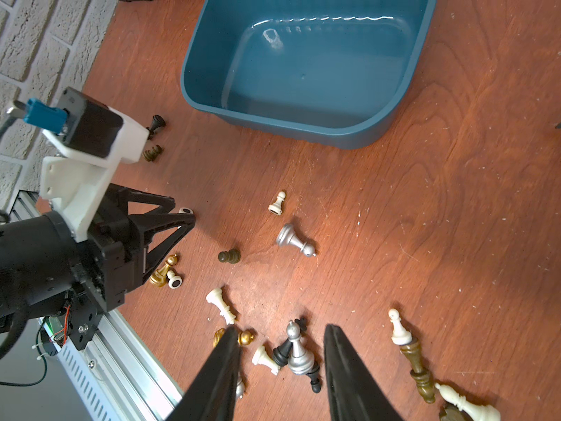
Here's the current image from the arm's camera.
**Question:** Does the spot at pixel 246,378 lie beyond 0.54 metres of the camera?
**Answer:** no

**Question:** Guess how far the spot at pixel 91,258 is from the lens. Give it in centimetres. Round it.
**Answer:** 20

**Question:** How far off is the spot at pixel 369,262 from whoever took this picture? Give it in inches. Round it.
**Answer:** 9

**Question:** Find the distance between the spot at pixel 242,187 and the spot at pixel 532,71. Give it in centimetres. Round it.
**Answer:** 29

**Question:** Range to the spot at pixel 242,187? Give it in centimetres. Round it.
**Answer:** 30

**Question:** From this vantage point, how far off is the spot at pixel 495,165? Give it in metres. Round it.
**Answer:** 0.19

